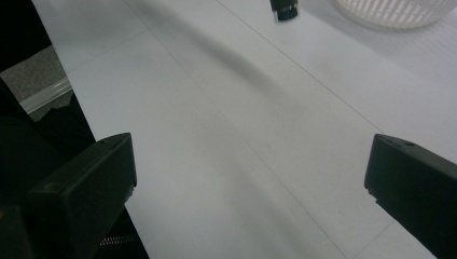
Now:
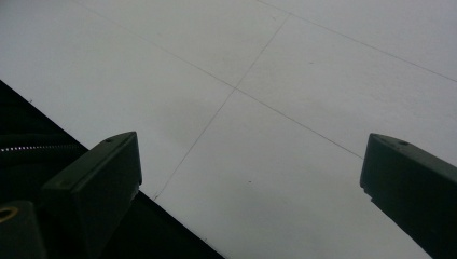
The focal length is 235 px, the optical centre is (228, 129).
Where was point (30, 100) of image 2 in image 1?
hidden
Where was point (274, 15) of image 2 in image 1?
hidden
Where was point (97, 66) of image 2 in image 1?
[190, 159]
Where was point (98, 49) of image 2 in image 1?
[197, 138]
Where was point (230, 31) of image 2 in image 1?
[353, 173]
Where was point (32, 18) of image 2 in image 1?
[143, 80]
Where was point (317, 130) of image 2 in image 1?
out of view
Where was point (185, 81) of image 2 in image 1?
[286, 222]
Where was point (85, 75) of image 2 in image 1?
[176, 165]
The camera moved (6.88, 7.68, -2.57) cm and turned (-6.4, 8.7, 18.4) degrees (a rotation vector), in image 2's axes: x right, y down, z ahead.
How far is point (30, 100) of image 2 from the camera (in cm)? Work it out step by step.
In image 1: hidden, so can't triangulate
Depth ≈ 21.3 cm
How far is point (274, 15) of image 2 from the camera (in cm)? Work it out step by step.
In image 1: hidden, so can't triangulate
Depth ≈ 21.9 cm
